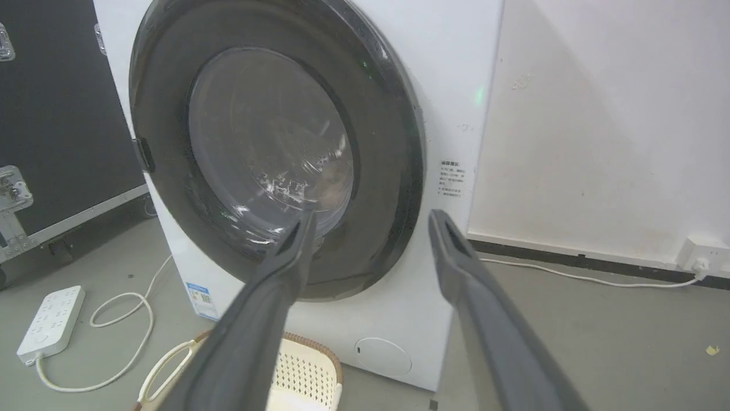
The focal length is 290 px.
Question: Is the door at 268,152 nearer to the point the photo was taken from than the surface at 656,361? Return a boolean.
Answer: true

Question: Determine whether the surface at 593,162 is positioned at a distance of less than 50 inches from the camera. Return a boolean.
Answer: true

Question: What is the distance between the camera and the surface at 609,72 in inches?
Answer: Somewhere near 26.3 inches.

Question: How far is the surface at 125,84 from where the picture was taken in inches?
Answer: Close to 18.4 inches.

